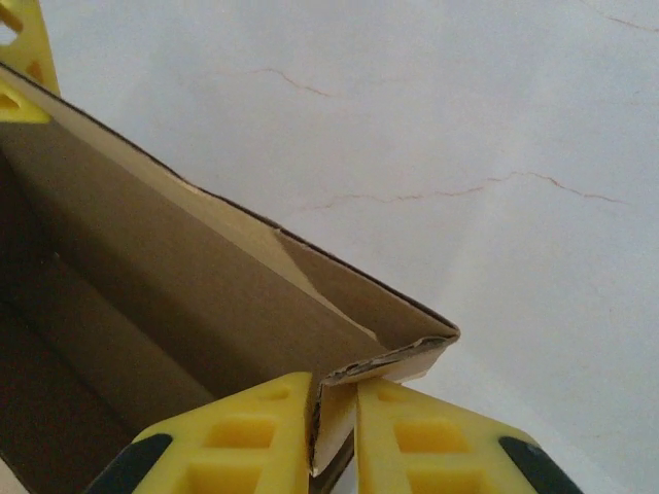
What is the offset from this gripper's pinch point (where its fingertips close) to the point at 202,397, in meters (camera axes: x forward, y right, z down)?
(0.137, -0.073, 0.053)

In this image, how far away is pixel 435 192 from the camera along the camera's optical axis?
29.5cm

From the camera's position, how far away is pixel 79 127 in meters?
0.126

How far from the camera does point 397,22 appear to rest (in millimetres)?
372

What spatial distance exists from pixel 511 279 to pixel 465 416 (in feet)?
0.702

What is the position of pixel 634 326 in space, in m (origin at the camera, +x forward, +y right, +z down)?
(0.239, 0.184, 0.048)

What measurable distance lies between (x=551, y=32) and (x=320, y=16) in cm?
20.7

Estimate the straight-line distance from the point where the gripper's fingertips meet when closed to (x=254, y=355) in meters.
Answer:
0.086

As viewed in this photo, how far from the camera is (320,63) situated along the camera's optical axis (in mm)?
365

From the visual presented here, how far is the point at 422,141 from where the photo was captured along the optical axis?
31.5 cm

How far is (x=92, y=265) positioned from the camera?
252mm

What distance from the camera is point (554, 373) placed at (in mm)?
236

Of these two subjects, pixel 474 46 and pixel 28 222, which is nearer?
pixel 28 222

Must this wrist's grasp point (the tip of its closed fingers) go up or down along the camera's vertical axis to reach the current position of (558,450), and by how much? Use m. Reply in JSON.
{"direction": "down", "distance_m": 0.078}

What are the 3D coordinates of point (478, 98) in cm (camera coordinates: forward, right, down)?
(32.4, 12.1, -12.0)

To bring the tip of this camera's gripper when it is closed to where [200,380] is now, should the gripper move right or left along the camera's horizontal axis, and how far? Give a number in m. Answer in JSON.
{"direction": "left", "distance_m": 0.076}

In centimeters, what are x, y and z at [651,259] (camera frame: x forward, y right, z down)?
(25.4, 20.5, 0.8)

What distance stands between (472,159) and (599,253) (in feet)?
0.350

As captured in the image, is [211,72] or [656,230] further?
[211,72]

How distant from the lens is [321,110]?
0.343 meters

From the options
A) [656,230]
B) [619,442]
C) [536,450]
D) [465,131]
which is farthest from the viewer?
[465,131]

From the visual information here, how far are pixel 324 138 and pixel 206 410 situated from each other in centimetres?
28.4

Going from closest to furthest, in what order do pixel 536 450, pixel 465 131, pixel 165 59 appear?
pixel 536 450, pixel 465 131, pixel 165 59

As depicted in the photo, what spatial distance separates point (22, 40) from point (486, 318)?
0.258 m

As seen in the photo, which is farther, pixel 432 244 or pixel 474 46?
pixel 474 46

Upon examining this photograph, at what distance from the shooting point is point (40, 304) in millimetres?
271

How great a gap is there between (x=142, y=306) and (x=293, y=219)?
0.121 m
